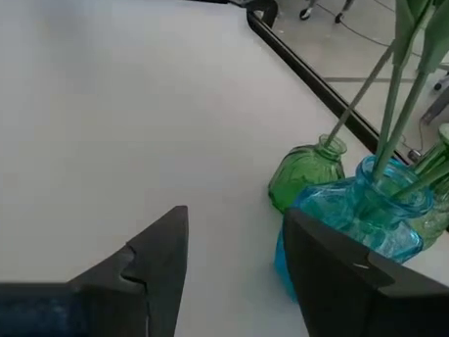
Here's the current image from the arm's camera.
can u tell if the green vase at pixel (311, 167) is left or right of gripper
Right, judging by the image.
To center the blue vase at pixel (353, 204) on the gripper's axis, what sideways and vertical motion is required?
In gripper coordinates, pointing the fingers straight at the blue vase at pixel (353, 204) calls for a shift of 0.081 m right and 0.038 m down.
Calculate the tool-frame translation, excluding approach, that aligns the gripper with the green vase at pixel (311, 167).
To line the gripper up with the green vase at pixel (311, 167) in its own frame, it should move 0.085 m right and 0.051 m down.
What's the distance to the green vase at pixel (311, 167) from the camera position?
0.291 m or so.
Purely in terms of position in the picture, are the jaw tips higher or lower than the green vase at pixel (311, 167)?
The jaw tips are lower in the picture.
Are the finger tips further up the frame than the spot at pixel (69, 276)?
Yes.
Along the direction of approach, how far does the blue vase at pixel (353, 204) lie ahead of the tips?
The blue vase at pixel (353, 204) is 0.079 m ahead.
